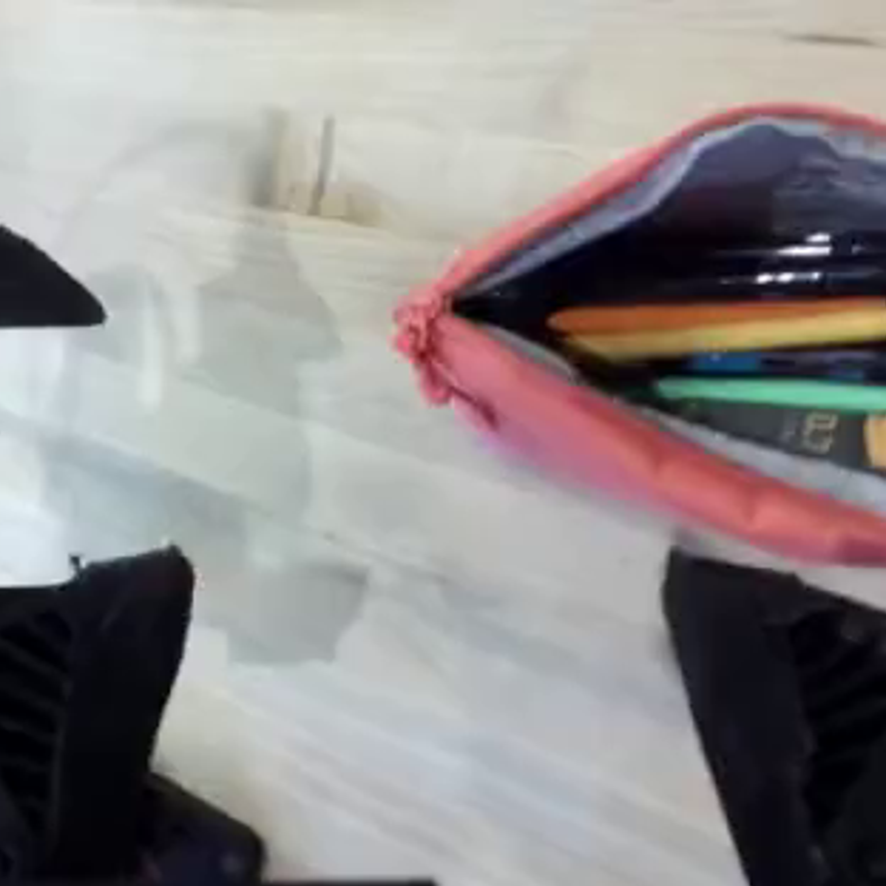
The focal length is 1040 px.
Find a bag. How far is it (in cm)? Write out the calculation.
Location: (802, 168)
Edges: (716, 527), (838, 110)
Apparent size = √((838 − 716)² + (527 − 110)²) = 434 px
Real size ≈ 11.5 cm
Depth = focal length × real size ÷ apparent size = 1040 × 11.5 ÷ 434 = 27.6 cm
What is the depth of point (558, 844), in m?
0.41
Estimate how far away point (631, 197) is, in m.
0.30
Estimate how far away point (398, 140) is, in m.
0.45
